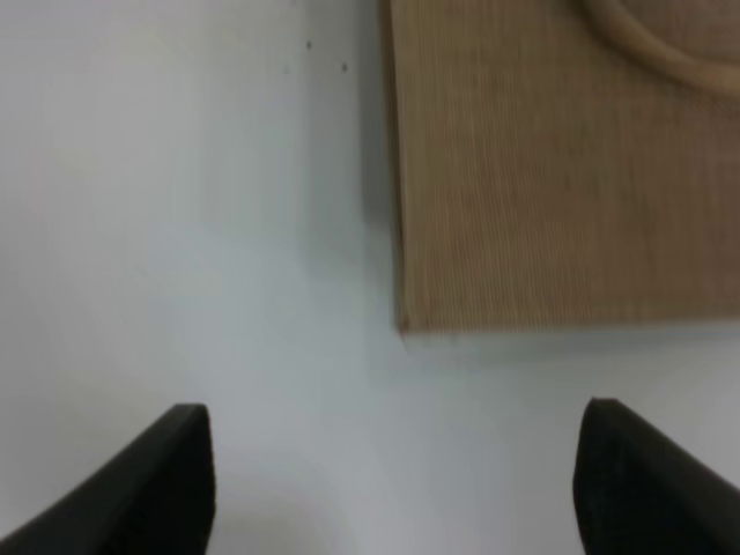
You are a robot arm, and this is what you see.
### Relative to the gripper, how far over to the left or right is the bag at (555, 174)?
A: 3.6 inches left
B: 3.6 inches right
B

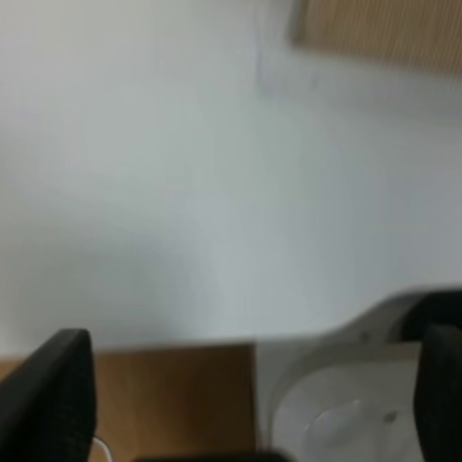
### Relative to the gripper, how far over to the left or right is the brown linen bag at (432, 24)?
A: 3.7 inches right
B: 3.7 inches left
A

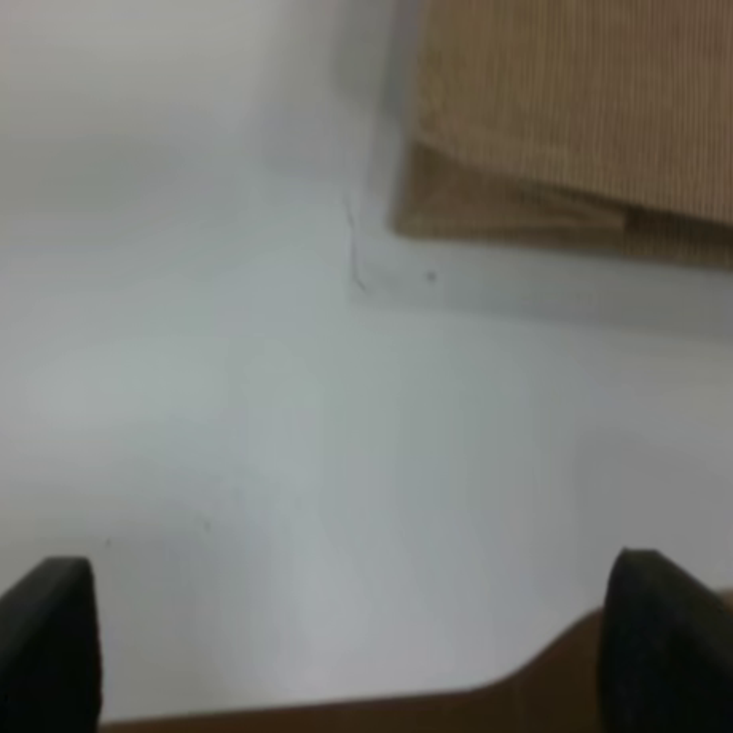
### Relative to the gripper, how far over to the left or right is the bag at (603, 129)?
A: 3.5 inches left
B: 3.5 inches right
B

